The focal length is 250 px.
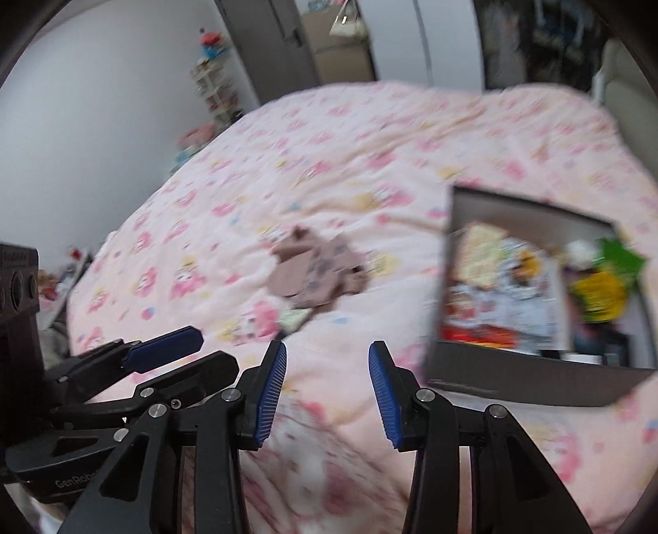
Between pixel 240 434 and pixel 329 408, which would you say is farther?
pixel 329 408

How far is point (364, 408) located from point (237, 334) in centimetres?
19.9

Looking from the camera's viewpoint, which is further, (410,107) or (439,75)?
(439,75)

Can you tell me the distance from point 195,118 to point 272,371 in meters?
2.530

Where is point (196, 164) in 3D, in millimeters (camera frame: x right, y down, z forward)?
(-511, -460, 834)

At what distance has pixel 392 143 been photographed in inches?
21.41

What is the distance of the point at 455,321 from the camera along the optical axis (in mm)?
228

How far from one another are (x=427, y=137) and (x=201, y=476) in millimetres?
709

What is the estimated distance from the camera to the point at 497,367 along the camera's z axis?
16.1 cm

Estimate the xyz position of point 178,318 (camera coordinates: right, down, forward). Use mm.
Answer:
(-249, 64, 375)

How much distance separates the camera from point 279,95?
2079 millimetres

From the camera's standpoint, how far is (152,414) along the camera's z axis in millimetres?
60

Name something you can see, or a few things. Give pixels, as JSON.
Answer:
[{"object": "green packet", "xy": [621, 257]}]

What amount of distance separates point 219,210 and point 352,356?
18.12 inches

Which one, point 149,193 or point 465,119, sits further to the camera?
point 149,193

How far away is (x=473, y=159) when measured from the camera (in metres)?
0.445

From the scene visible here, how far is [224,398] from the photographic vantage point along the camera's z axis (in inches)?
2.86

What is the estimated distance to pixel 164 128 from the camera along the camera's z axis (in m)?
1.539
